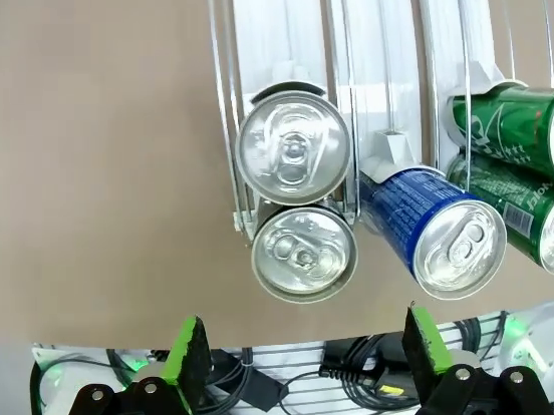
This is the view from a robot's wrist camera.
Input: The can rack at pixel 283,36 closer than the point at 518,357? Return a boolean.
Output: True
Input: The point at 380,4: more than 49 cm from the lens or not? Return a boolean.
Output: False
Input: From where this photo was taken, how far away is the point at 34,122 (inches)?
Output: I'd say 10.8 in.
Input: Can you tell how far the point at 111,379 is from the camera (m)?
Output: I'd say 0.495 m.
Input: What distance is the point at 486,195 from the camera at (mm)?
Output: 215 mm, roughly.
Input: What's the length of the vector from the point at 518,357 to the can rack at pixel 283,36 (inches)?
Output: 24.4 in or so.
